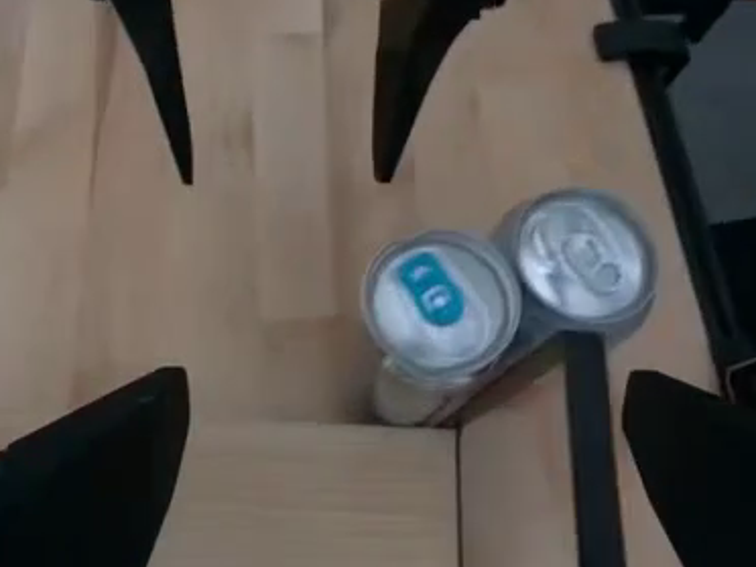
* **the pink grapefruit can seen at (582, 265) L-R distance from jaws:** 3 inches to the right
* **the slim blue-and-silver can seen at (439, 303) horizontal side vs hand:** Right
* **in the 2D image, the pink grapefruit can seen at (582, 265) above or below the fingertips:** Above
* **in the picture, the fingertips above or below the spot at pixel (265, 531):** Above
